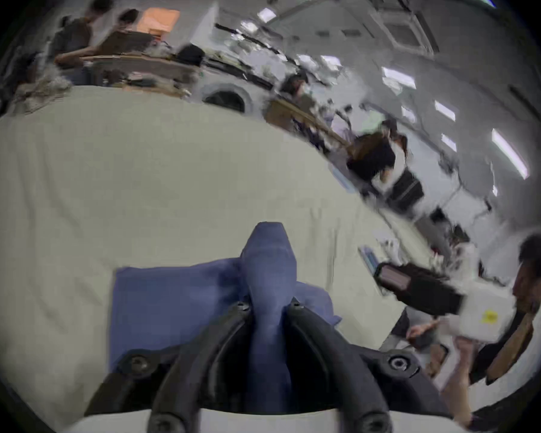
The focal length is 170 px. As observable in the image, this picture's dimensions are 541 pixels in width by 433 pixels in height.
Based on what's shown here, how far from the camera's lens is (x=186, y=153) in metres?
0.331

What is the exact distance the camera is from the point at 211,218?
0.815 feet

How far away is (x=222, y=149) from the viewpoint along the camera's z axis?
0.426 m

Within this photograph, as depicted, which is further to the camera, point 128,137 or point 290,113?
point 290,113

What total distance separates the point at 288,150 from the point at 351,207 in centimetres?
37.2

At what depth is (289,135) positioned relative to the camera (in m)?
1.067

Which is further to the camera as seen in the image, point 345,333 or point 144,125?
point 144,125

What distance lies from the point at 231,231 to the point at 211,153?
0.784ft

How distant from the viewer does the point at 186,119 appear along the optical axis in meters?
0.471

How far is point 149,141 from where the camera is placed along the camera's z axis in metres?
0.296

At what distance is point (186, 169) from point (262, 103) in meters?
1.195

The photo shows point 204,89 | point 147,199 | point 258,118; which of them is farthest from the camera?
point 258,118

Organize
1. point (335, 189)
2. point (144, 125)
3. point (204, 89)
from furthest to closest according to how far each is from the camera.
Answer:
1. point (204, 89)
2. point (335, 189)
3. point (144, 125)

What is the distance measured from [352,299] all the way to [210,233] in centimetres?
28.0

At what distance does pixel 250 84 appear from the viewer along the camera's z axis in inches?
40.17

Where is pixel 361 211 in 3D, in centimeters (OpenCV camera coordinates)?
(39.4, -2.2, 67.8)

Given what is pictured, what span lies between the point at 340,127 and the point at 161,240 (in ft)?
7.203

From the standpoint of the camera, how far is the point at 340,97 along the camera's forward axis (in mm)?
4961

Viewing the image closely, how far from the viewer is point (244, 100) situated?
1118mm

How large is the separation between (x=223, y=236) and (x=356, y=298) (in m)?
0.278

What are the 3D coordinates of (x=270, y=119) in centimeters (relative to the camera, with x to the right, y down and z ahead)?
(0.5, -84.2, 134.1)

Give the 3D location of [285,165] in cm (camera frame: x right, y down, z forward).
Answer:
(5.0, -17.2, 56.4)

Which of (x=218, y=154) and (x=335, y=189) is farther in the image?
(x=335, y=189)
